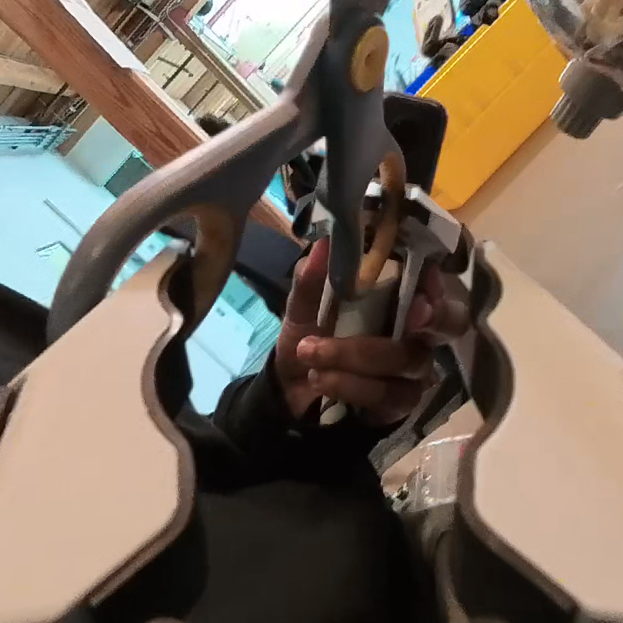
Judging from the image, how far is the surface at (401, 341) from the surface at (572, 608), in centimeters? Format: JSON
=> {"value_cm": 25.6}
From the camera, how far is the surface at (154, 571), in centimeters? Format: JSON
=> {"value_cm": 6.8}
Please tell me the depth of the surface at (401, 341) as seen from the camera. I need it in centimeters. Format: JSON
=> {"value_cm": 31.6}
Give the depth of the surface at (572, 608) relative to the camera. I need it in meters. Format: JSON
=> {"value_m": 0.062}
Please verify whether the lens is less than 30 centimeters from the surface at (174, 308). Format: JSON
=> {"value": true}
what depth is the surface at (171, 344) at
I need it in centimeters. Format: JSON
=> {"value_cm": 10.3}
